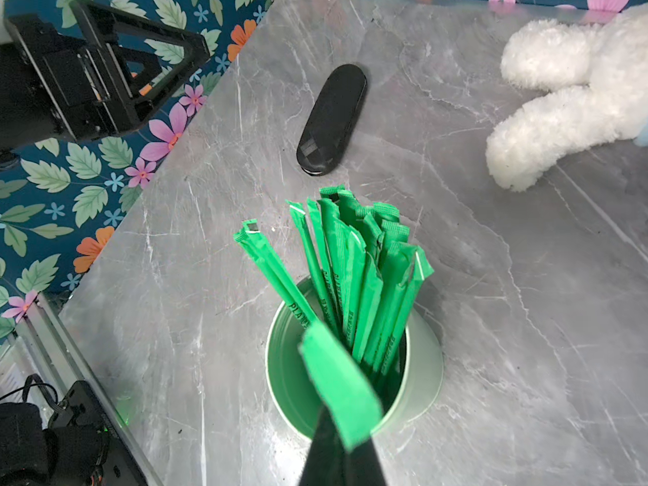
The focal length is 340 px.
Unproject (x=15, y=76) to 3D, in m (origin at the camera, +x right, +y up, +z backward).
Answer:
(-0.175, 0.088, -0.193)

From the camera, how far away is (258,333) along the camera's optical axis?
0.43 metres

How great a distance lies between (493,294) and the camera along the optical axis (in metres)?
0.34

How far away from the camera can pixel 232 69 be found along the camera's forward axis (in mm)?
634

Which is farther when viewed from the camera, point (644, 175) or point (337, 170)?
point (337, 170)

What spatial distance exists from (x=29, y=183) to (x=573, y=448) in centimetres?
78.2

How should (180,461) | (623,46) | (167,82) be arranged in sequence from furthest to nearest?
(180,461) → (623,46) → (167,82)

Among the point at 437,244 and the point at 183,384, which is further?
the point at 183,384

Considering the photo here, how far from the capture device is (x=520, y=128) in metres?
0.32

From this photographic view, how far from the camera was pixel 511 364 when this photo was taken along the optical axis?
0.31 meters

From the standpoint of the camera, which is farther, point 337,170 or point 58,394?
point 58,394

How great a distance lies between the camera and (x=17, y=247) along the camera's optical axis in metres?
0.59

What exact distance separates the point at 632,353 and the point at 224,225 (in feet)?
1.58

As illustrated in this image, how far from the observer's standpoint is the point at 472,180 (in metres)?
0.38

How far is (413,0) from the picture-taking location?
0.51 m

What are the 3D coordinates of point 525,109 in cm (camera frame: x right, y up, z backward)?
(19.7, 12.1, -32.0)

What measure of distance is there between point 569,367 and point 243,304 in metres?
0.36

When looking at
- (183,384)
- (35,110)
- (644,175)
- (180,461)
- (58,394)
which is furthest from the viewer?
(58,394)

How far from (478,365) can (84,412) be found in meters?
0.52

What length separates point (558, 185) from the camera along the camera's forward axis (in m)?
0.34

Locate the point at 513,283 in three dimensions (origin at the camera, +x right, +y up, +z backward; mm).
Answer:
(187, -37, -334)

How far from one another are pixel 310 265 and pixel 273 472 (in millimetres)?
257

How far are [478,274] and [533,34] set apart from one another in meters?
0.24
